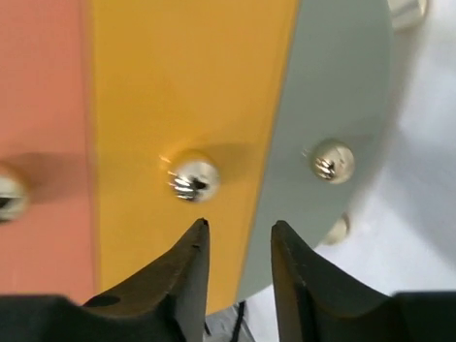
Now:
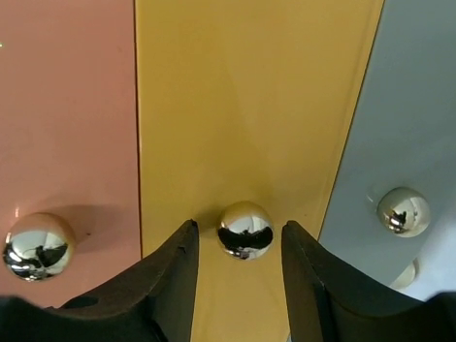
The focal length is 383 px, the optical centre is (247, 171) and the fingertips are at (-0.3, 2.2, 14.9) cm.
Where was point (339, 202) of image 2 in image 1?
[276, 155]
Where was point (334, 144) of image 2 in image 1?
[268, 108]
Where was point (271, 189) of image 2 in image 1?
[215, 139]
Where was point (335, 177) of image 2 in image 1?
[272, 133]
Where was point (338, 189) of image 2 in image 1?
[275, 143]
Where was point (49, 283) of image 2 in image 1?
[6, 228]
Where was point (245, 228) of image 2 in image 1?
[193, 172]
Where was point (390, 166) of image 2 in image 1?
[318, 120]
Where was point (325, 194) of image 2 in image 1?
[265, 147]
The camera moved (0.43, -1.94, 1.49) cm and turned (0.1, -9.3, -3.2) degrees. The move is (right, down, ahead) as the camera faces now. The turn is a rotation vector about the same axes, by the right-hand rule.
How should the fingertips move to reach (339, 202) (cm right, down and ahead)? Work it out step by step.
Same point in image 1: (276, 155)
Lens distortion: small
Corrected for the turn = (276, 155) rotated by (-0.1, 9.3, 3.2) degrees = (341, 159)
Disparity in y = 159 - 202 = -43 px
Pixels from centre = 159 - 171 = -12 px
Depth = (focal length × move down - pixels from centre × move ahead) / disparity = (383 × (-1.94) - (-12) × 1.49) / (-43) = (-743.02 - (-17.88)) / (-43) = -725.14 / (-43) = 16.9 cm
Right of the camera = (x - centre x) × depth / focal length = (339 - 247) × 16.9 / 383 = 4.1 cm
Down from the camera = (y - centre y) × depth / focal length = (202 - 171) × 16.9 / 383 = 1.4 cm
From the fingertips = (right, down, depth) - fingertips = (4.1, 1.4, 16.9) - (-0.3, 2.2, 14.9) = (4.4, -0.8, 2.0) cm
Would closing now pinch that exact spot? no
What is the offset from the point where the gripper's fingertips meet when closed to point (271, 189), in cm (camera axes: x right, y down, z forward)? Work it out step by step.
Same point in image 1: (215, 139)
Lens distortion: small
Corrected for the turn = (215, 139) rotated by (-0.1, 9.3, 3.2) degrees = (279, 140)
Disparity in y = 140 - 189 = -49 px
Pixels from centre = 140 - 171 = -31 px
Depth = (focal length × move down - pixels from centre × move ahead) / disparity = (383 × (-1.94) - (-31) × 1.49) / (-49) = (-743.02 - (-46.19)) / (-49) = -696.83 / (-49) = 14.2 cm
Right of the camera = (x - centre x) × depth / focal length = (271 - 247) × 14.2 / 383 = 0.9 cm
Down from the camera = (y - centre y) × depth / focal length = (189 - 171) × 14.2 / 383 = 0.7 cm
From the fingertips = (right, down, depth) - fingertips = (0.9, 0.7, 14.2) - (-0.3, 2.2, 14.9) = (1.2, -1.5, -0.7) cm
Would closing now pinch that exact spot? maybe
